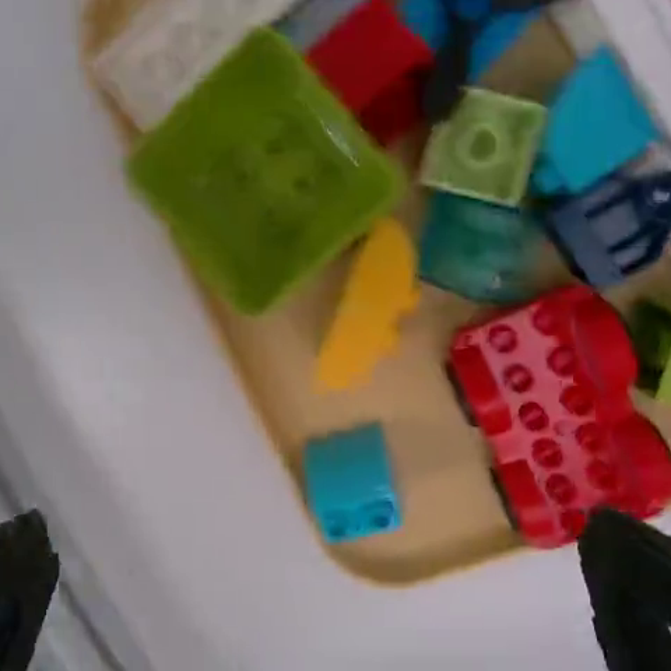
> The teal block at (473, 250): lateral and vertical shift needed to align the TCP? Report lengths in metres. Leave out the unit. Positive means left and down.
-0.054, -0.018
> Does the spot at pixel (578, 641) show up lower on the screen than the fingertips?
yes
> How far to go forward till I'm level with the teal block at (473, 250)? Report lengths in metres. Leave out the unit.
0.113
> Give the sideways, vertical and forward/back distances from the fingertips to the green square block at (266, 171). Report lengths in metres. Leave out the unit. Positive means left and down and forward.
0.018, -0.042, 0.125
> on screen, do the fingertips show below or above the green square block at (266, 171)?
below
